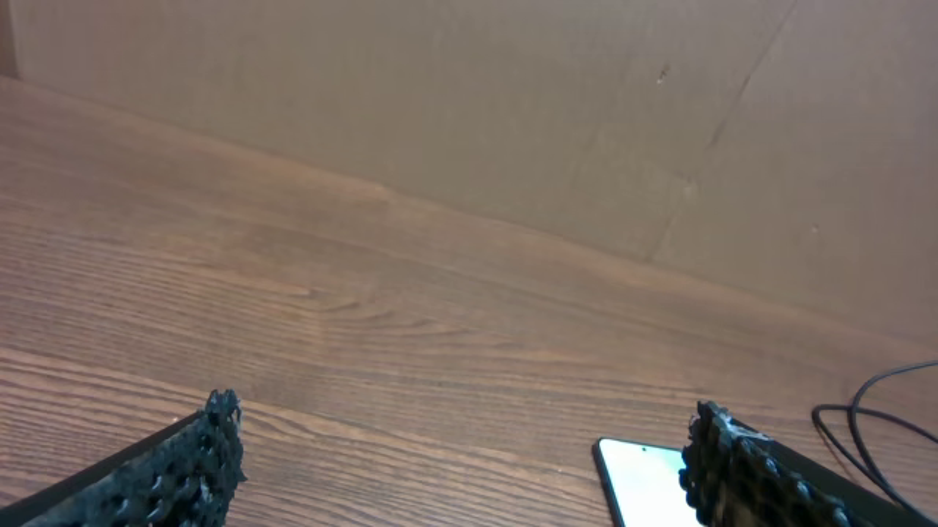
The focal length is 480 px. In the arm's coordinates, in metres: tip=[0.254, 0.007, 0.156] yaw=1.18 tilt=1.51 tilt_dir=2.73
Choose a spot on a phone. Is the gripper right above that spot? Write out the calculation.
Phone: pixel (636, 466)
Spot straight below the gripper: below the image
Error right in the image ≈ 0.172 m
Error up in the image ≈ 0.148 m
Image right, in the arm's axes = (cos(yaw), sin(yaw)) = (cos(1.18), sin(1.18)) = (0.381, 0.925)
Image up, in the arm's axes = (-sin(yaw), cos(yaw)) = (-0.925, 0.381)
Move = error right × image right + error up × image up = 0.172 × (0.381, 0.925) + 0.148 × (-0.925, 0.381) = (-0.071, 0.215) m
Goal = tip + move = (0.254, 0.007) + (-0.071, 0.215) = (0.183, 0.222) m
Distance to move = √((-0.071)² + 0.215²) = 0.226 m
Lined up (within 0.02 m)? 0.226 ≥ 0.02, so no
